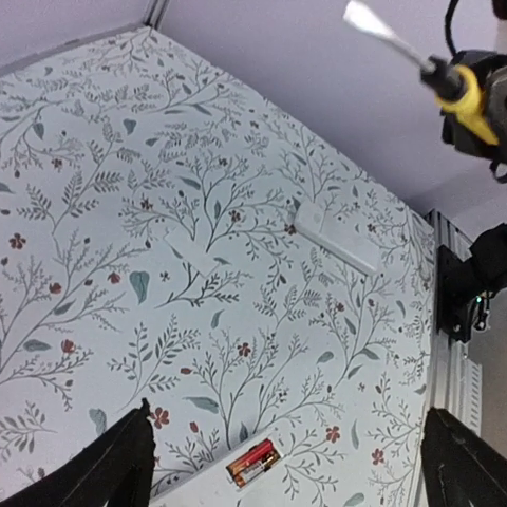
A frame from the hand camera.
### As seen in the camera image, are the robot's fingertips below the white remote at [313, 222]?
Yes

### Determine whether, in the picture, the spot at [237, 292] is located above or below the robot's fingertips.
Above

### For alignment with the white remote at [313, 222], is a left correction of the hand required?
No

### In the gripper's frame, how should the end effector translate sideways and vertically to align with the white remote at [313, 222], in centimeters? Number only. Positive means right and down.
(3.1, 8.1)

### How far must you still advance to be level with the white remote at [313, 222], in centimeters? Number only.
36.8

